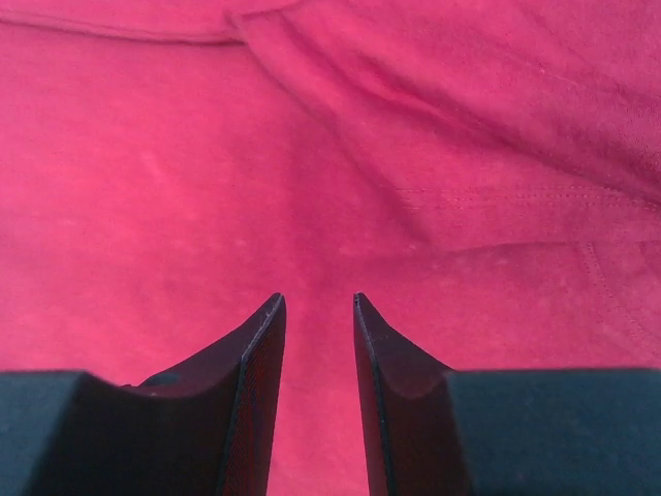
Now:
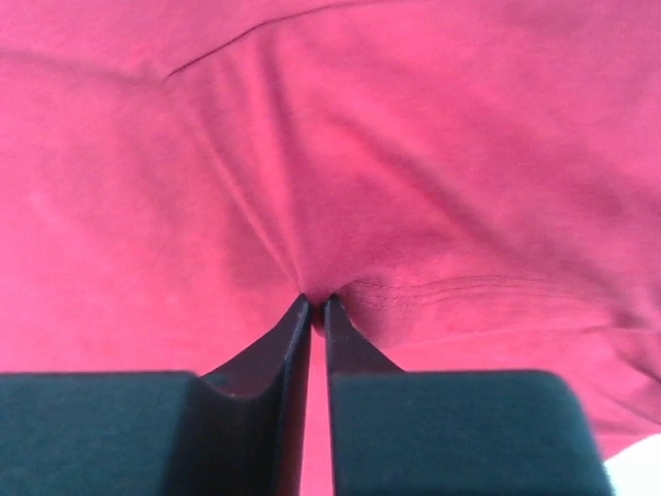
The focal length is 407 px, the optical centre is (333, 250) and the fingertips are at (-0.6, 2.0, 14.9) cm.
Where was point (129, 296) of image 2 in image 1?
[206, 239]
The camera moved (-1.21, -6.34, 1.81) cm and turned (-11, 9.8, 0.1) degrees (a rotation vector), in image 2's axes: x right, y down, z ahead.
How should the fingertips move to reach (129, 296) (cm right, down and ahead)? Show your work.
Match in image 1: (206, 239)
Lens distortion: small
With the camera's turn undone = (206, 239) rotated by (11, -9.8, -0.1) degrees = (120, 156)
Disparity in y = 156 - 296 = -140 px
Pixels from centre = 156 - 250 = -94 px
Depth = (focal length * move down - pixels from centre * move ahead) / disparity = (407 * (-6.34) - (-94) * 1.81) / (-140) = (-2580.38 - (-170.14)) / (-140) = -2410.24 / (-140) = 17.2 cm
Right of the camera = (x - centre x) * depth / focal length = (129 - 333) * 17.2 / 407 = -8.6 cm
Down from the camera = (y - centre y) * depth / focal length = (296 - 250) * 17.2 / 407 = 1.9 cm
Offset = (right, down, depth) - fingertips = (-8.6, 1.9, 17.2) - (-0.6, 2.0, 14.9) = (-8.0, -0.1, 2.3) cm
Between the fingers? no
